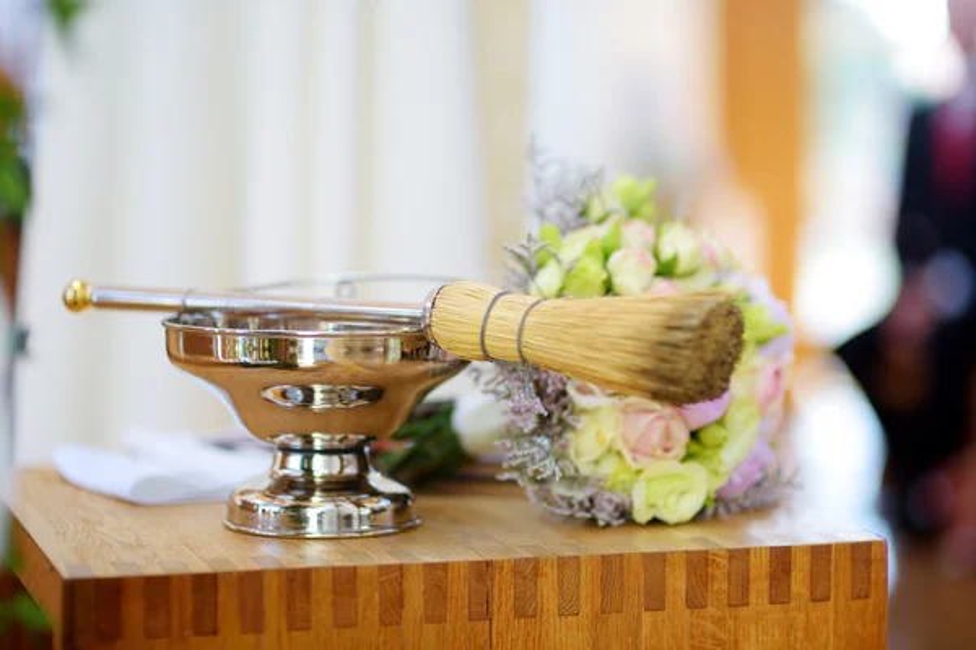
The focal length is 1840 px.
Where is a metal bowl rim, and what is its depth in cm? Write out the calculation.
Position in the image: (296, 333)
Edges: (163, 324), (423, 333)
Apparent size = sqrt((423 - 163)^2 + (333 - 324)^2) = 260 px
Actual size ≈ 15.3 cm
Distance = focal length * actual size / apparent size = 1840 * 15.3 / 260 = 108.3 cm
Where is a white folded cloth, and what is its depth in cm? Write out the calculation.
Position in the image: (166, 467)
Edges: (57, 470), (270, 462)
Apparent size = sqrt((270 - 57)^2 + (470 - 462)^2) = 213 px
Actual size ≈ 15.0 cm
Distance = focal length * actual size / apparent size = 1840 * 15.0 / 213 = 129.6 cm
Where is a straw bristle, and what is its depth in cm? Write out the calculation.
Position in the image: (604, 338)
Edges: (431, 319), (740, 351)
Apparent size = sqrt((740 - 431)^2 + (351 - 319)^2) = 311 px
Actual size ≈ 16.2 cm
Distance = focal length * actual size / apparent size = 1840 * 16.2 / 311 = 95.8 cm
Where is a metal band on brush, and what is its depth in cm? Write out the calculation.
Position in the image: (485, 322)
Edges: (485, 359), (500, 291)
Apparent size = sqrt((500 - 485)^2 + (359 - 291)^2) = 70 px
Actual size ≈ 3.9 cm
Distance = focal length * actual size / apparent size = 1840 * 3.9 / 70 = 102.5 cm
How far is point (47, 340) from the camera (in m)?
1.648
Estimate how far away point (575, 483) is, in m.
1.152
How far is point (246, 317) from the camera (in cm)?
117.8
